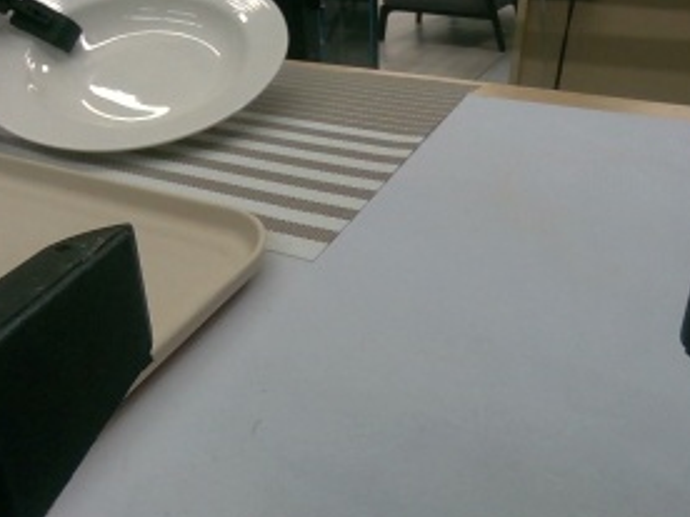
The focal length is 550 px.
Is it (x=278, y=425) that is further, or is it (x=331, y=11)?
(x=331, y=11)

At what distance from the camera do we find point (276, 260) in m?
0.251

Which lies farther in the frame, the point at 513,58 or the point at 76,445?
the point at 513,58

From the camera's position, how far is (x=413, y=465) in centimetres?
15.9

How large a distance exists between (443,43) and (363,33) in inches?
61.21

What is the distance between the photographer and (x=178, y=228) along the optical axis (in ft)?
0.888

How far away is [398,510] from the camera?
0.147 m

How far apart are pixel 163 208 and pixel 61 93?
180mm

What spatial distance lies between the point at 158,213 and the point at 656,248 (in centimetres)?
24.0

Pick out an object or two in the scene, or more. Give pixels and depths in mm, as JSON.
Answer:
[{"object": "plate", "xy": [128, 53], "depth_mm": 415}]

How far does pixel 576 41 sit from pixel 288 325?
1.462m

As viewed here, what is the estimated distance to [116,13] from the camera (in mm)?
426

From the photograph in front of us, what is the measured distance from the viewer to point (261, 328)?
8.40 inches

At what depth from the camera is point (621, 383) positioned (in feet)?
0.583

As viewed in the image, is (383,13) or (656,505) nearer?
(656,505)

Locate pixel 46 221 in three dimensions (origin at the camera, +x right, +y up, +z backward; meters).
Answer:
(-0.151, 0.019, -0.283)

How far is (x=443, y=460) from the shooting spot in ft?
0.521

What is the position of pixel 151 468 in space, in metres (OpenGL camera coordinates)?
(-0.057, -0.062, -0.165)
